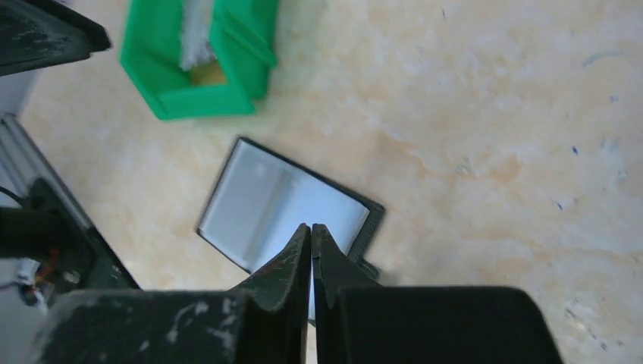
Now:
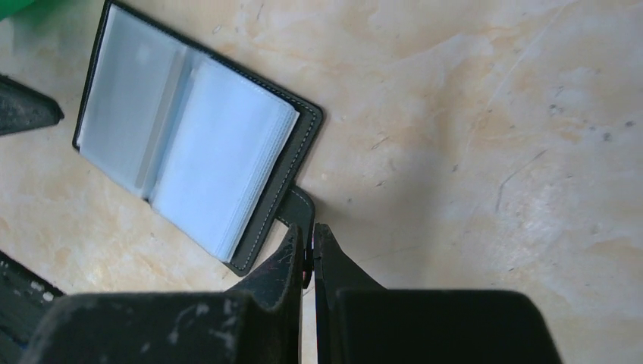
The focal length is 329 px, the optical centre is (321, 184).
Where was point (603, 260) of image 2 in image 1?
out of view
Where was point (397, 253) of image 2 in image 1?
out of view
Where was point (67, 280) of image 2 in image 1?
hidden
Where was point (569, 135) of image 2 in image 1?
[576, 334]
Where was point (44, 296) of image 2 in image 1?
hidden
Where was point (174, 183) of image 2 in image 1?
hidden
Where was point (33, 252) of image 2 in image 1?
[144, 268]
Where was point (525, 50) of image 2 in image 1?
[555, 266]
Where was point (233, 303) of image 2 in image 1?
on the gripper
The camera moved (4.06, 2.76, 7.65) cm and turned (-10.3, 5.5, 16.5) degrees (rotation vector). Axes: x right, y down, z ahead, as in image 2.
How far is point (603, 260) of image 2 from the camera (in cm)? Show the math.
Same point in image 1: out of view, so can't triangulate
Depth by eye ≈ 12.7 cm
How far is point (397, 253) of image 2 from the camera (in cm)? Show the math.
Same point in image 1: out of view, so can't triangulate
Depth by eye ≈ 15.7 cm
